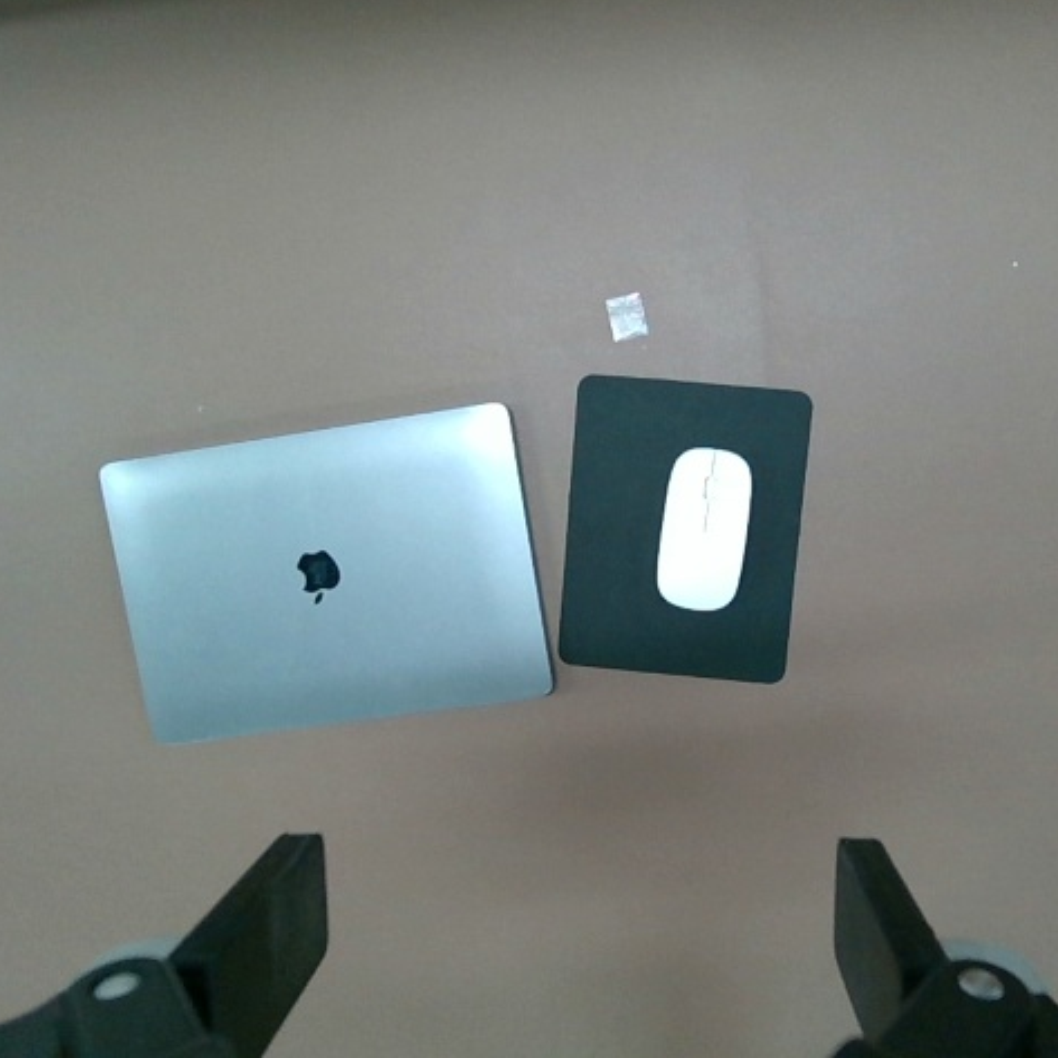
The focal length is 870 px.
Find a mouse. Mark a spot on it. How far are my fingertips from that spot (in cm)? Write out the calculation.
Where the fingertips would meet: at (583, 858), depth ~ 16.4 cm
Mouse: at (705, 529), depth ~ 60.7 cm
Ahead = object depth - fingertip depth = 60.7 - 16.4 = 44.3 cm
Right of the fingertips ~ 5.8 cm
Down from the fingertips ~ -6.4 cm
Distance = sqrt(ahead**2 + right**2 + down**2) = sqrt(44.3**2 + 5.8**2 + (-6.4)**2) = 45.1 cm
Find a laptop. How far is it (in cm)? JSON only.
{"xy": [325, 569], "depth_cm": 60.3}
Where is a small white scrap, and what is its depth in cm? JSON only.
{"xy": [627, 316], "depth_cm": 59.4}
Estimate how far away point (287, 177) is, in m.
0.591
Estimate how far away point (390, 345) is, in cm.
60.3
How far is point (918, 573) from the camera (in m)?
0.607
